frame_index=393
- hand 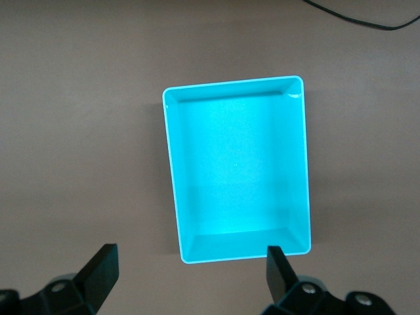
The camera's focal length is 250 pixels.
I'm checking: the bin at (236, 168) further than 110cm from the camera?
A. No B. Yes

A.

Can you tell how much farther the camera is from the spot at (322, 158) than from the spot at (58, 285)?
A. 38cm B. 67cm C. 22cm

A.

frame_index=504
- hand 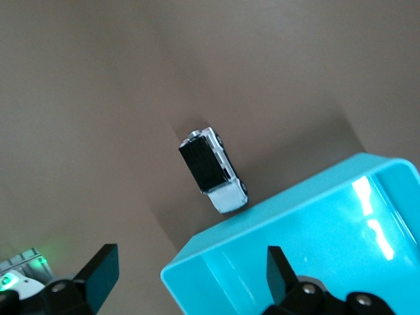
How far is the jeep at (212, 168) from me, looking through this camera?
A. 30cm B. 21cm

A.

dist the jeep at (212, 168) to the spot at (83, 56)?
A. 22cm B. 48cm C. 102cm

A.

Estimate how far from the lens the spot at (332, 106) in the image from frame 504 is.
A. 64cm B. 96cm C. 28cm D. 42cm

C.

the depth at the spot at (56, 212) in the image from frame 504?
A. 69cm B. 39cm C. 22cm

B.

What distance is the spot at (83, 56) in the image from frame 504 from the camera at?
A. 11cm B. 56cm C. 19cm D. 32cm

D.

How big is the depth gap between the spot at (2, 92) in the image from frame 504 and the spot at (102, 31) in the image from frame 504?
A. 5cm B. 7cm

A.

